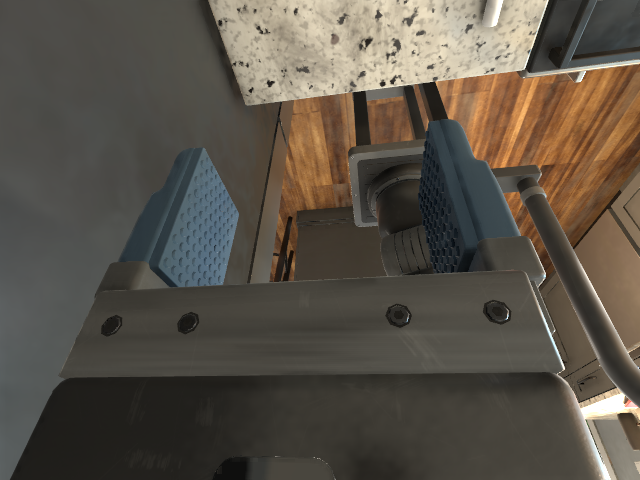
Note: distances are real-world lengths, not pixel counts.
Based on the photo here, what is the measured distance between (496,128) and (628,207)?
2.652 feet

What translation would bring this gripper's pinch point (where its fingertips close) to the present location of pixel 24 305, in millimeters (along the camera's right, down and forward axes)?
(-143, 58, 30)

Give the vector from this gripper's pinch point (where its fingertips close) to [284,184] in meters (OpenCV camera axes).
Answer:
(-0.199, -0.286, 1.700)

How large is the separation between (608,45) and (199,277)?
522 mm

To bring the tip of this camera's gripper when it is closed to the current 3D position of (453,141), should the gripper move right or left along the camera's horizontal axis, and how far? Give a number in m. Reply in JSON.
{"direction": "right", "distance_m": 0.041}

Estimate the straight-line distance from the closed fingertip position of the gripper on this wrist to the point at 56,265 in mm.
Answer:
155

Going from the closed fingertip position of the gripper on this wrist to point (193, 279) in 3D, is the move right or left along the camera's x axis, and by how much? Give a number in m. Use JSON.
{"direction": "left", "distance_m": 0.040}

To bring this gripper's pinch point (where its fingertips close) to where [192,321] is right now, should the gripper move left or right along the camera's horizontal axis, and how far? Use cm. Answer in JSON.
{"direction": "left", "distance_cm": 2.6}

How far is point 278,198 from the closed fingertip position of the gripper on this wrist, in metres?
0.53

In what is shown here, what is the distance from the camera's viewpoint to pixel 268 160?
59.8 cm

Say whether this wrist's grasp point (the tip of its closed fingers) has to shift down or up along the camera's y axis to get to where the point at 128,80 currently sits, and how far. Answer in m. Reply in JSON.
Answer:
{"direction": "up", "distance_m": 0.092}

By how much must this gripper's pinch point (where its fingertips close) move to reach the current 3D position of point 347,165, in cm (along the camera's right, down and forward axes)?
(14.4, -36.4, 157.8)

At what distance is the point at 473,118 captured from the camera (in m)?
1.47

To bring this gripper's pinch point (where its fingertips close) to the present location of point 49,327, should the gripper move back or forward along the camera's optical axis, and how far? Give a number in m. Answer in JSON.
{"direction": "forward", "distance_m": 0.041}

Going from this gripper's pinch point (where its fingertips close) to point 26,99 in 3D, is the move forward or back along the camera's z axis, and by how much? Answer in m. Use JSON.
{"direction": "forward", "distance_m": 0.037}

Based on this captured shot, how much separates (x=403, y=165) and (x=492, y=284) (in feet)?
1.63

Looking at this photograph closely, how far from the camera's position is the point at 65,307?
0.18 meters

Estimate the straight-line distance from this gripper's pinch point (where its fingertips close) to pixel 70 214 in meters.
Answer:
0.15

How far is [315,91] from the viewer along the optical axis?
0.44 m

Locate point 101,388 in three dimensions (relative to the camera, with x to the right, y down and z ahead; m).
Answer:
(-0.042, 0.028, 0.062)
